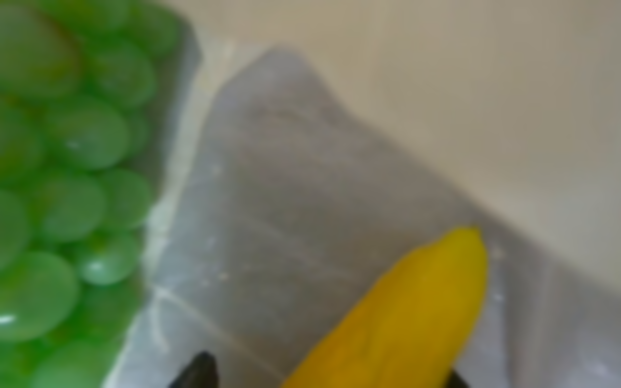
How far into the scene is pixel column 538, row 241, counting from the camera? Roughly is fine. 88 mm
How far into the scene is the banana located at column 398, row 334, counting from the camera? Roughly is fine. 74 mm
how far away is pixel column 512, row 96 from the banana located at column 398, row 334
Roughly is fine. 72 mm
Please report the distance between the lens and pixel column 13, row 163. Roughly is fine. 69 mm
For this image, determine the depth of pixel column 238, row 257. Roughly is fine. 105 mm
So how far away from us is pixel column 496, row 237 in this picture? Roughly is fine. 90 mm
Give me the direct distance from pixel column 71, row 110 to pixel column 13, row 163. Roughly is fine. 17 mm
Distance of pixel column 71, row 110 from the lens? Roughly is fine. 77 mm
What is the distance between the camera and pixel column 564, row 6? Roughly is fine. 84 mm
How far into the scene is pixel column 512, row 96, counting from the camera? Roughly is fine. 87 mm
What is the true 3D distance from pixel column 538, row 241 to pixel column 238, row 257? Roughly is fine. 94 mm
